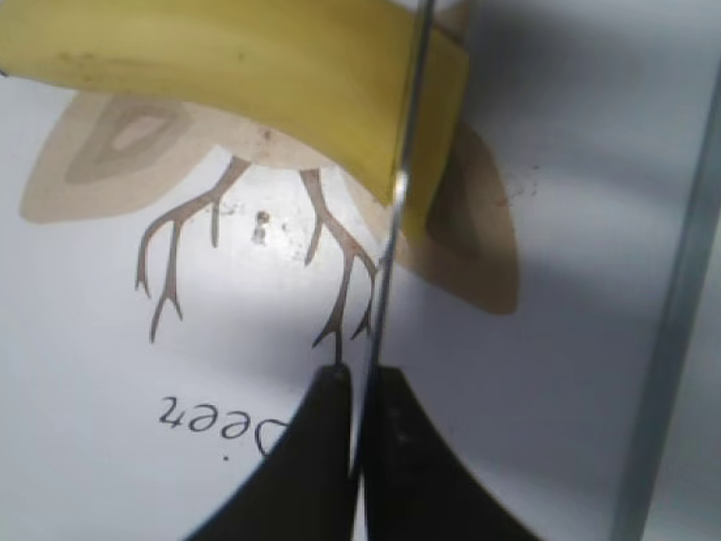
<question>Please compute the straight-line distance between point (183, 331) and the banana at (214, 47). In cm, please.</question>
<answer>Roughly 7.5 cm.</answer>
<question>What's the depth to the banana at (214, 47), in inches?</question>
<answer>Roughly 4.8 in.</answer>
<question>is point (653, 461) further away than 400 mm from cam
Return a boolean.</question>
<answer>False</answer>
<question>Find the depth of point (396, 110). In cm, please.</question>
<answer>Roughly 12.6 cm.</answer>
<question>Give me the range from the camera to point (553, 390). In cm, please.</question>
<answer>Roughly 16.4 cm.</answer>
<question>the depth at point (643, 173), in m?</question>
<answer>Roughly 0.156 m.</answer>
